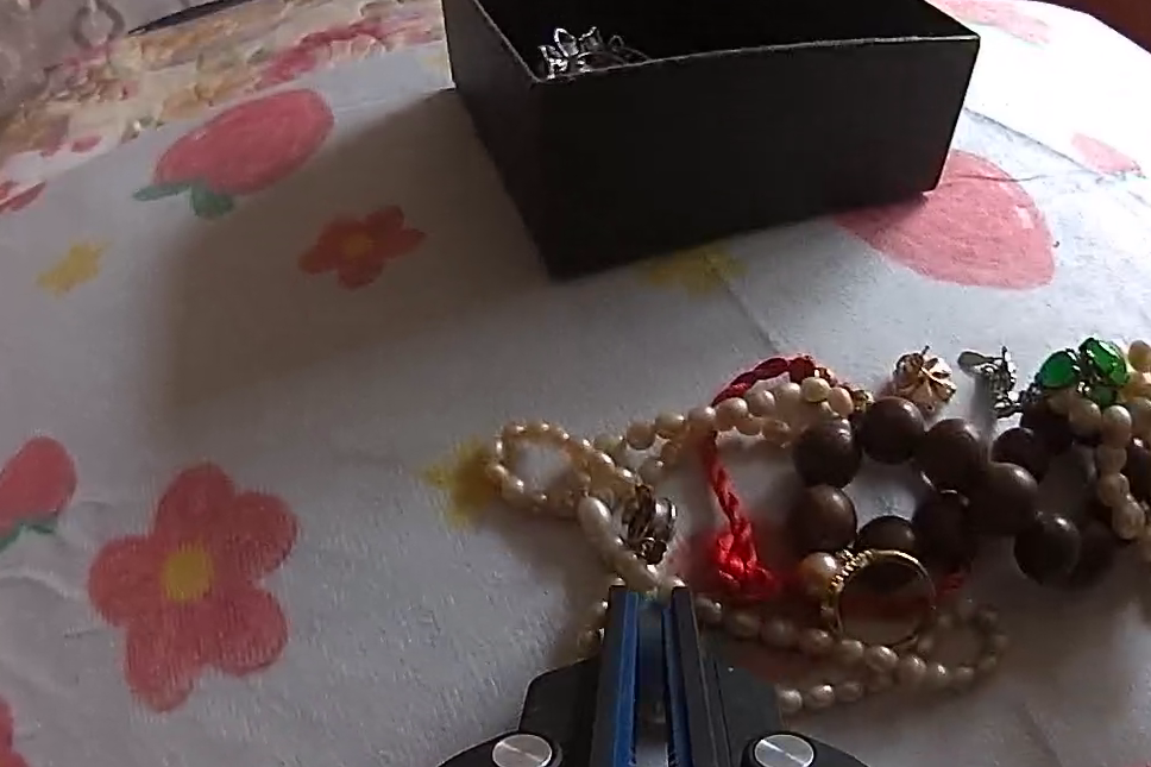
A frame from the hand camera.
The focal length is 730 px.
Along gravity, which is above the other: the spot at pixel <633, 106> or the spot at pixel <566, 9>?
spot at pixel <633, 106>

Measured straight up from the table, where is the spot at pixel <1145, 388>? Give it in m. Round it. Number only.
0.03

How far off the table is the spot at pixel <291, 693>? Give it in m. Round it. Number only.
0.00

